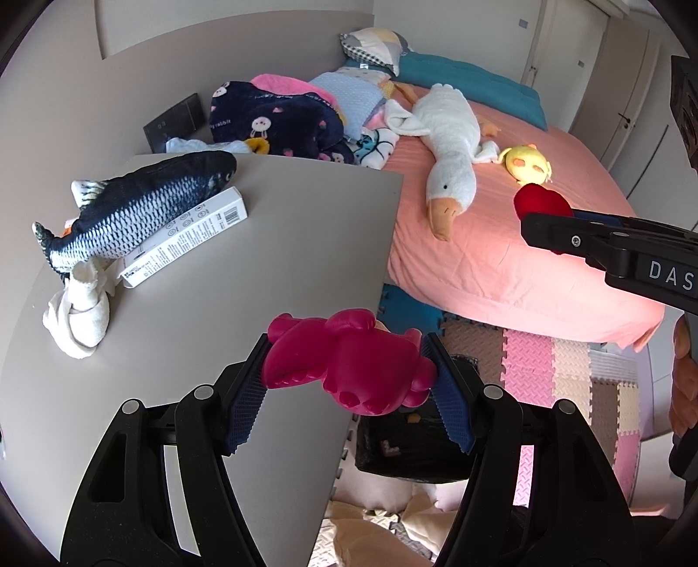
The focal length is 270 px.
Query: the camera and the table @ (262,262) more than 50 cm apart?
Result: No.
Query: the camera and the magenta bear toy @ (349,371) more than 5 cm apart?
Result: Yes.
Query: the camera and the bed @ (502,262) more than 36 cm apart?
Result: Yes.
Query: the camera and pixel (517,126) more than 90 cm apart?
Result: Yes.
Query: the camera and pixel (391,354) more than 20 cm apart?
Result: No.
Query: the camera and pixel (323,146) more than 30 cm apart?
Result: Yes.
